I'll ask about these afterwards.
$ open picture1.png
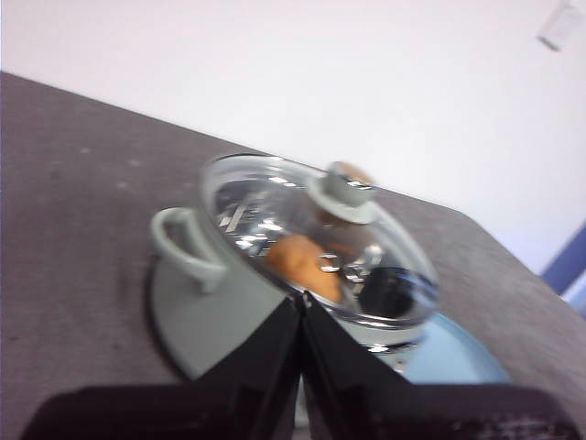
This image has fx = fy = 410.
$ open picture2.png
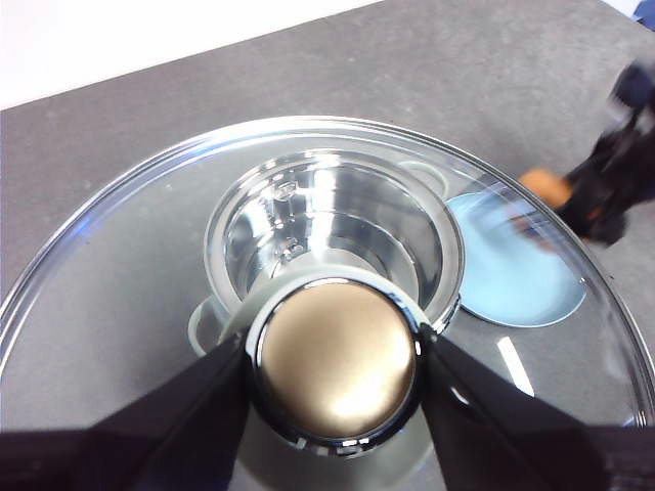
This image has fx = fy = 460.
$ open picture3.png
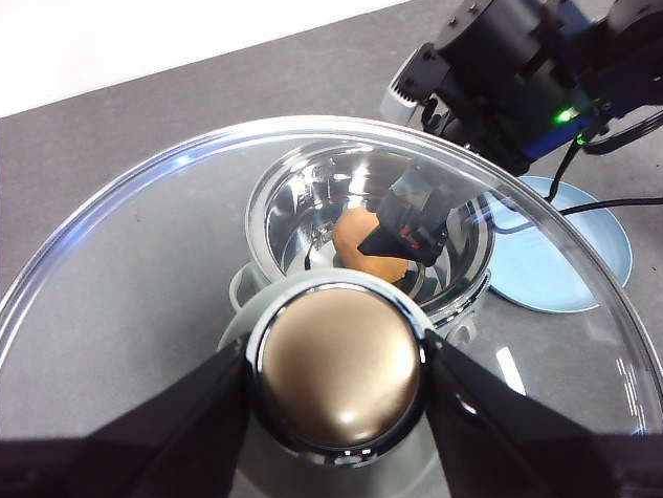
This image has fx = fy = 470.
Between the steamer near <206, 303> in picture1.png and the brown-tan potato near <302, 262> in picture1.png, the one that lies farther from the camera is the brown-tan potato.
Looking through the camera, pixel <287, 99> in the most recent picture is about 77 cm away.
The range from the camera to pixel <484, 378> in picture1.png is 54 cm.
